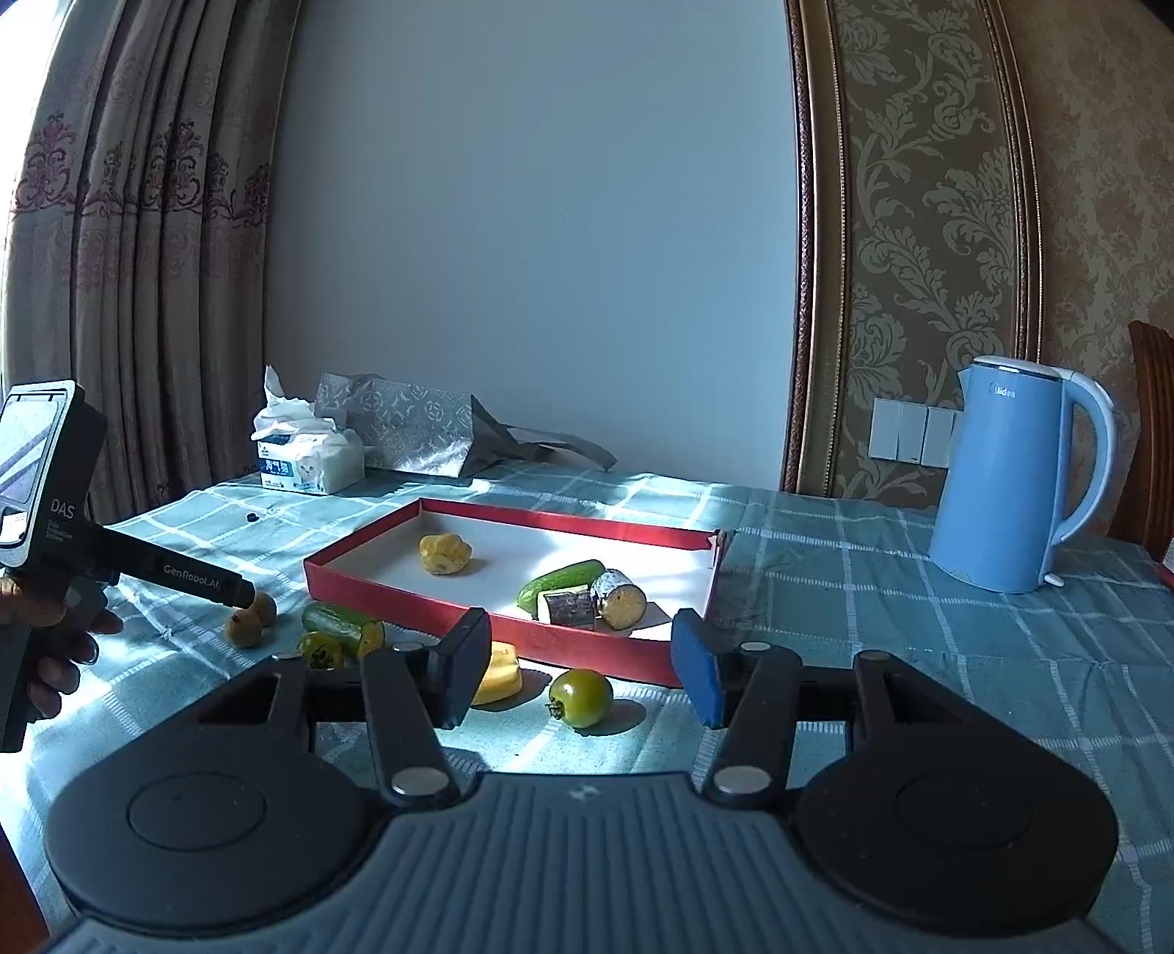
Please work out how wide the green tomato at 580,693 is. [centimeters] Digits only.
3.5

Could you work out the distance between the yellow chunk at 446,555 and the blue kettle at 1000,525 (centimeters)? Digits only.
53.0

